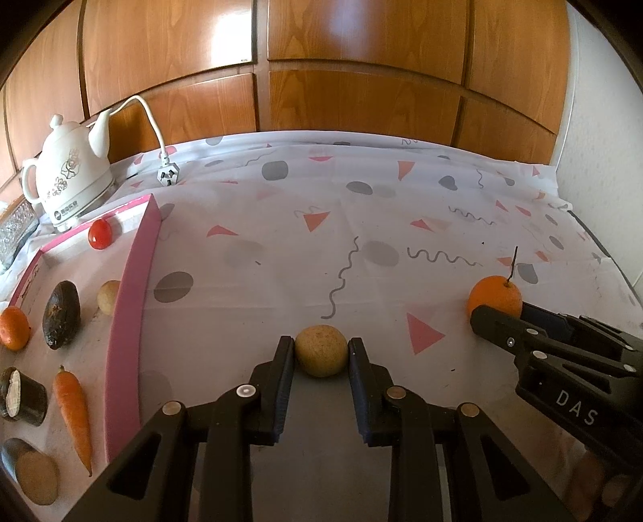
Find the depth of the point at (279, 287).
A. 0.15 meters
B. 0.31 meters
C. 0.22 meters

A.

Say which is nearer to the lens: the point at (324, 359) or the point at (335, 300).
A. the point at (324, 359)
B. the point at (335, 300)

A.

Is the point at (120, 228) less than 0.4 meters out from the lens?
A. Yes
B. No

A.

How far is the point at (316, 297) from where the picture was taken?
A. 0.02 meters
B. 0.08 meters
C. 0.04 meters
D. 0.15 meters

D.

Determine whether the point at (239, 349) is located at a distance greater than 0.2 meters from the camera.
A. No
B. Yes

A.

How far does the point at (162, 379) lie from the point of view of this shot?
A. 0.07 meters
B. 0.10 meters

B.

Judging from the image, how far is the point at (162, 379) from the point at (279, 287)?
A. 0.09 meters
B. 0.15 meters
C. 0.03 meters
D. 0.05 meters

A.

